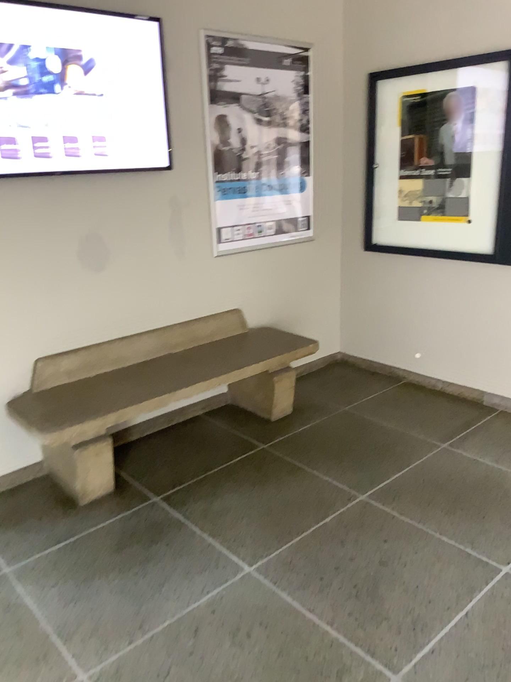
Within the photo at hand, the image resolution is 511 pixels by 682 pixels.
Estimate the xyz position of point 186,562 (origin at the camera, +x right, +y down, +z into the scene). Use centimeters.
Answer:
(-27, 90, 223)

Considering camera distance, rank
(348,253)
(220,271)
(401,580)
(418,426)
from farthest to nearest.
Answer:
(348,253) → (220,271) → (418,426) → (401,580)

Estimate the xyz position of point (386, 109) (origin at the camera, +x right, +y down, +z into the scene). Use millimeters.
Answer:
(839, -1428, 3619)

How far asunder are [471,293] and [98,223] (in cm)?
223

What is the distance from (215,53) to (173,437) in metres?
2.16

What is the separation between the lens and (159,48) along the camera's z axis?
2895 millimetres

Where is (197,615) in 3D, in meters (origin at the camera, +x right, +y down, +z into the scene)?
(-0.20, 0.98, 1.97)

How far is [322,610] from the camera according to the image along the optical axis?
1964mm

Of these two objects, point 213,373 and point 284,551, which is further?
point 213,373

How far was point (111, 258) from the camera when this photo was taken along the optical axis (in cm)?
302

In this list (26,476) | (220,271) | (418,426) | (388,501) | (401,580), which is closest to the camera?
(401,580)

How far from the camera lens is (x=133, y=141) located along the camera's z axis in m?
2.89

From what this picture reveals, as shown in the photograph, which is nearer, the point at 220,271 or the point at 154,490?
the point at 154,490

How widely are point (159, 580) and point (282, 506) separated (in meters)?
0.66

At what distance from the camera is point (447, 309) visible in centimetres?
363

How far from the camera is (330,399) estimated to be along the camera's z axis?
3.67 meters

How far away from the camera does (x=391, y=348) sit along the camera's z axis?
159 inches

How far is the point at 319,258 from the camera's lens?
13.3 feet

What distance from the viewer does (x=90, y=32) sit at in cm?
263

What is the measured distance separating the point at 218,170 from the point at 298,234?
0.78 metres

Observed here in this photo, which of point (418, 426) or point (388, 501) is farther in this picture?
point (418, 426)

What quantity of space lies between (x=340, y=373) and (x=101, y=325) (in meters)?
1.82

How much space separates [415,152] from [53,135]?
2142mm
